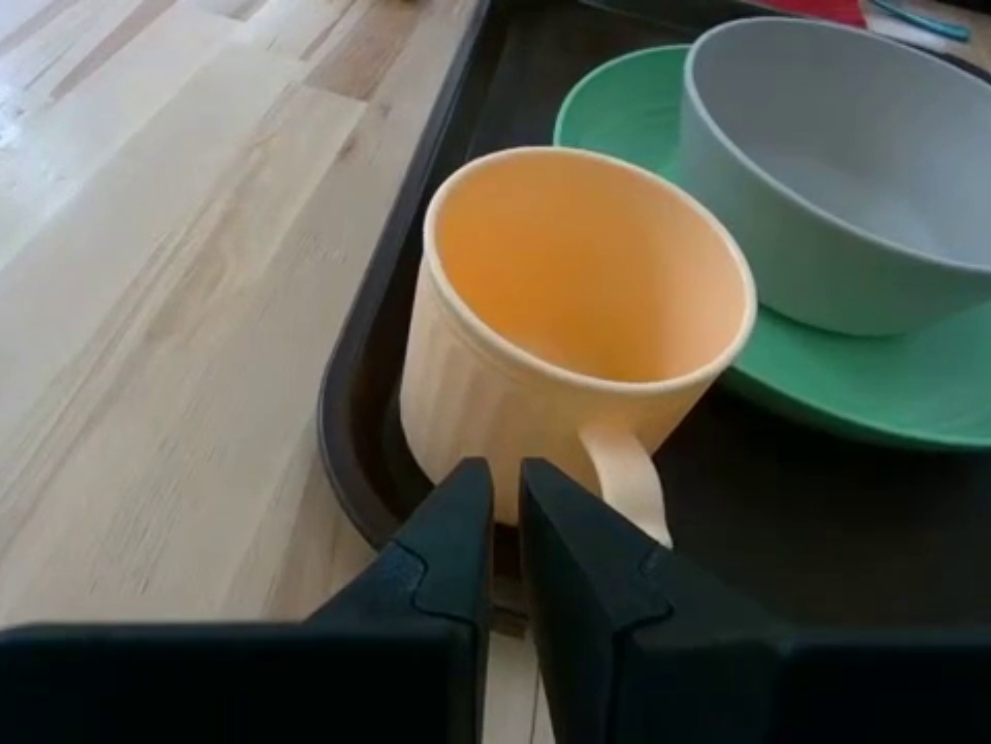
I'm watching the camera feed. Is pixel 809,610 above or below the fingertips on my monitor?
Below
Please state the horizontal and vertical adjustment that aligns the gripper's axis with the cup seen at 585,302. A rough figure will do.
0.03 m right and 0.00 m up
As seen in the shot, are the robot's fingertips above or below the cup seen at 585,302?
Below
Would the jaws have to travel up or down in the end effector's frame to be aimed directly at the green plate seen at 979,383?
Down
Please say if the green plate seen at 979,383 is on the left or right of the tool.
Right
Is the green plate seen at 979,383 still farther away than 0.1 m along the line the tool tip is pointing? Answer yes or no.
Yes
